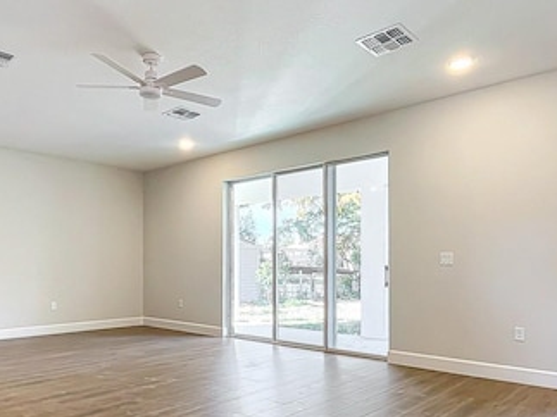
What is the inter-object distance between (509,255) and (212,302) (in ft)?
14.5

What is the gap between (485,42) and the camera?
406 cm

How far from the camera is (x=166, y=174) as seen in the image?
8477mm

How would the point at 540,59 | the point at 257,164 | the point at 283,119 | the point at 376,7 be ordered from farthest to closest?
1. the point at 257,164
2. the point at 283,119
3. the point at 540,59
4. the point at 376,7

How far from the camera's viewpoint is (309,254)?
651cm

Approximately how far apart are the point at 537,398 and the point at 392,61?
3.16 m

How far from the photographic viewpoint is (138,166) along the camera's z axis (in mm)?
8399

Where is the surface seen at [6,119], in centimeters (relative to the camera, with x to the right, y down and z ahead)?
(-338, -107, 566)

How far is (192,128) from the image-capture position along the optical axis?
6175 mm

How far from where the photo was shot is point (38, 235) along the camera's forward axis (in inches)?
287

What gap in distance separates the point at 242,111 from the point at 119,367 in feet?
10.6

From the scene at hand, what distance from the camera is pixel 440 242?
5.22 metres

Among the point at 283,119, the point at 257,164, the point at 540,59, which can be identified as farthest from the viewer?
the point at 257,164

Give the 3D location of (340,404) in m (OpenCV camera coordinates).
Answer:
(0.50, 1.62, 3.72)

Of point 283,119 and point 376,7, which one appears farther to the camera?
point 283,119

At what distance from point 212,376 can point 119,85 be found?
9.98ft

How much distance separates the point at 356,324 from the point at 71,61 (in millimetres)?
4466

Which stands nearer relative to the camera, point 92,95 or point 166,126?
point 92,95

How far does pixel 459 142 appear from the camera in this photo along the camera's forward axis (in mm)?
5204

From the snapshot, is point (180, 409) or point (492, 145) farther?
point (492, 145)

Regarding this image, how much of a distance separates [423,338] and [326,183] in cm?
231

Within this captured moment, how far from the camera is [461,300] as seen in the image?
4.99 metres

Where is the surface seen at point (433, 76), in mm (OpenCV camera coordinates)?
(1435, -1206, 4732)
